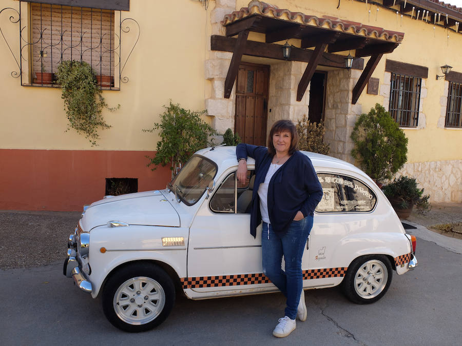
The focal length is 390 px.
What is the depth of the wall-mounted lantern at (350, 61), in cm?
868.0
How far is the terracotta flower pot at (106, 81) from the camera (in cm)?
702.7
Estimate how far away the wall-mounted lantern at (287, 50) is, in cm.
786.7
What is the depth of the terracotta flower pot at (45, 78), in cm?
686.3
